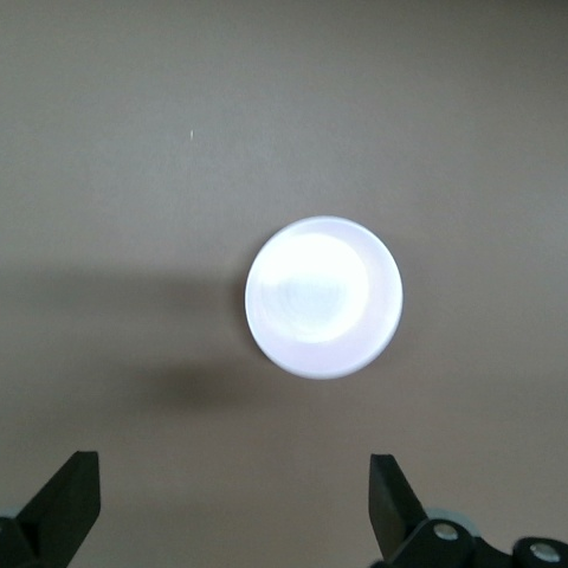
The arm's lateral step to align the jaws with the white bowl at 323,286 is 6 centimeters right.
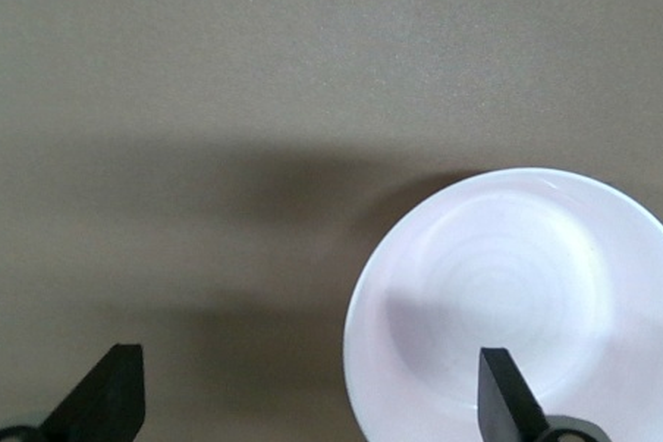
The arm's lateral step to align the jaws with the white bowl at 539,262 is 8 centimeters right.
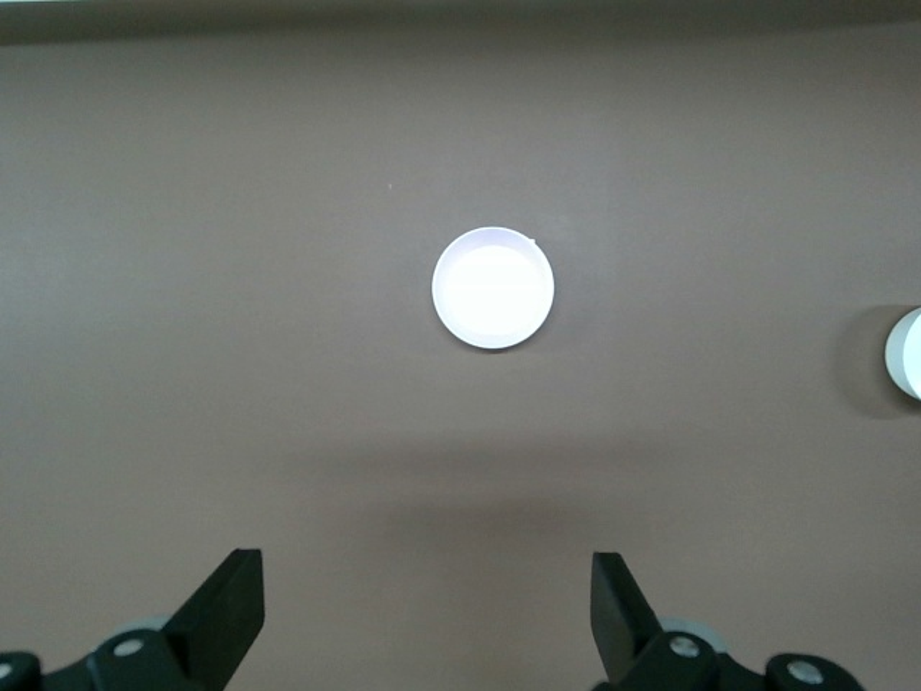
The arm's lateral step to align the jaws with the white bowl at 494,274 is 4 centimeters right.
